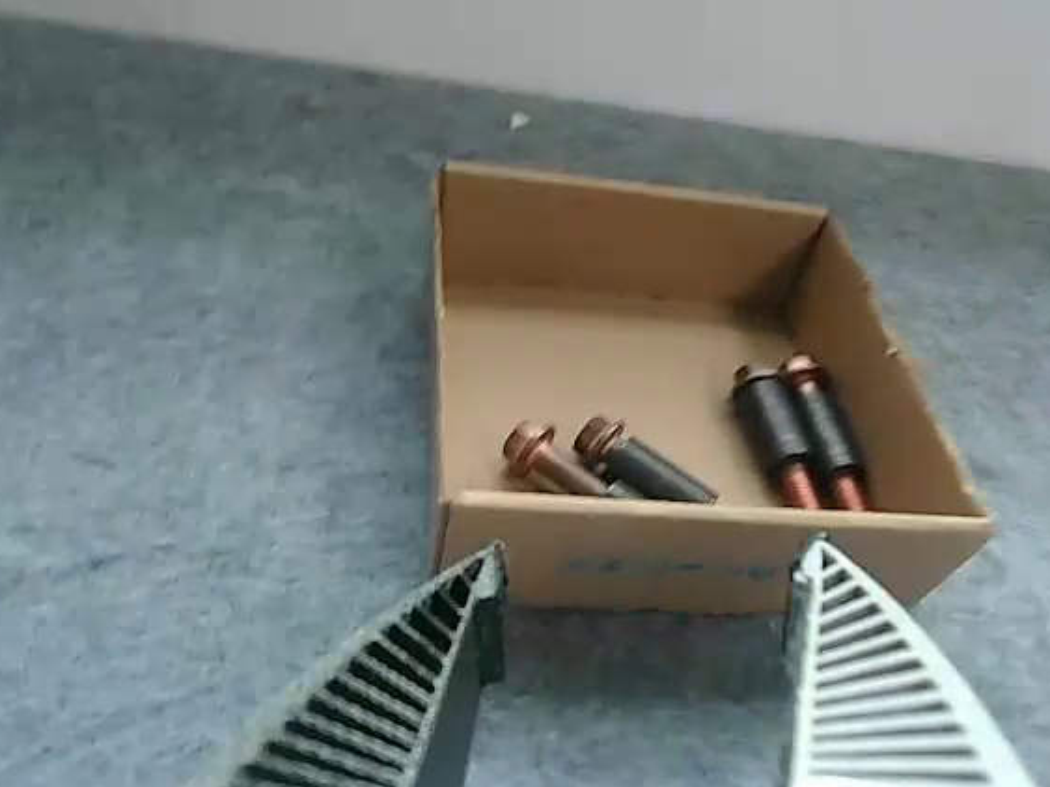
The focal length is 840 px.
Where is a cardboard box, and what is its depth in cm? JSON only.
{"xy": [594, 297], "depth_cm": 33.9}
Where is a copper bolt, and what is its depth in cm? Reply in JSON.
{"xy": [530, 452], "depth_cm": 26.0}
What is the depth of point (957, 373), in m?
0.355
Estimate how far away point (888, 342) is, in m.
0.286
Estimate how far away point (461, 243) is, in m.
0.309
